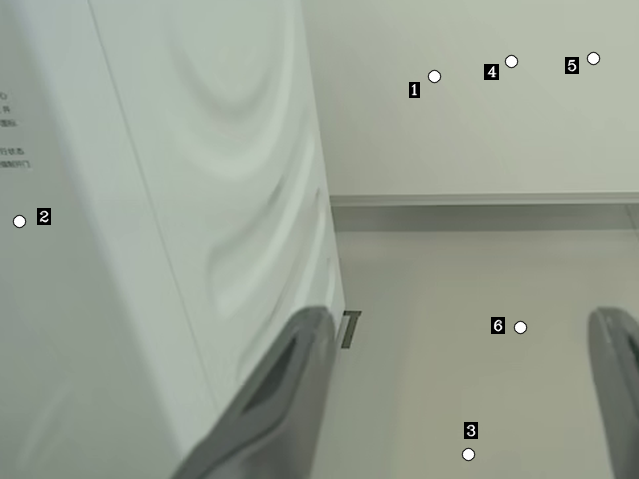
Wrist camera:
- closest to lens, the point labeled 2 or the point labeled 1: The point labeled 2
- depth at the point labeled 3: 27 inches
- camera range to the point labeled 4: 39 inches
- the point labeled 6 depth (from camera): 35 inches
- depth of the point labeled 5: 37 inches
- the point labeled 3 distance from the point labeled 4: 23 inches
